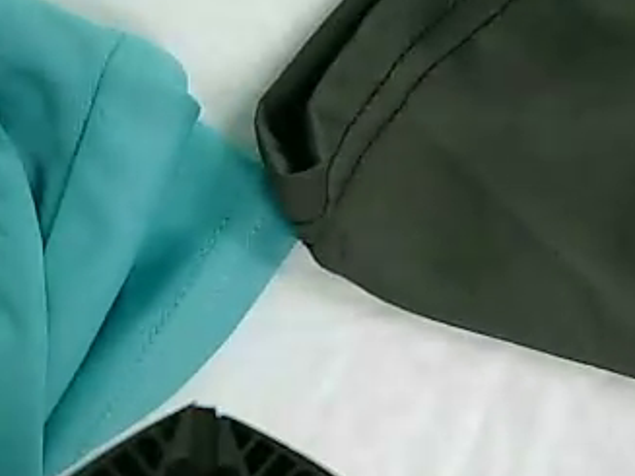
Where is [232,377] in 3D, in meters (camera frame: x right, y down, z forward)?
(-0.020, 0.033, 0.206)

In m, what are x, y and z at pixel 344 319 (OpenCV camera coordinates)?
(0.006, 0.019, 0.204)

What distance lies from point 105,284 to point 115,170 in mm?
24

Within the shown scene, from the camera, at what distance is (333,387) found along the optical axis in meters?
0.207

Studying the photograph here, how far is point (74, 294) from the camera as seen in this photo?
0.180m

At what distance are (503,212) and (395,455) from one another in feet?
0.208

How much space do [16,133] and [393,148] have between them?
3.12 inches

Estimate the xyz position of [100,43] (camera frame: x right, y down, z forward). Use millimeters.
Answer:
(-43, -38, 175)

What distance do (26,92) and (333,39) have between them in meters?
0.065

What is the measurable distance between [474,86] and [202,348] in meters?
0.081

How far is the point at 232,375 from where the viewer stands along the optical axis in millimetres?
206

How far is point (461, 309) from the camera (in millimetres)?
200

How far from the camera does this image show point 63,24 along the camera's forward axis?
0.576 ft

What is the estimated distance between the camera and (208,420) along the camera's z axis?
126mm

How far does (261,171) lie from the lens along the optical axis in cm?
19.1

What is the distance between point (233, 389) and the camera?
0.677 feet

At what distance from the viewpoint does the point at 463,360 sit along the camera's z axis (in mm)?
205
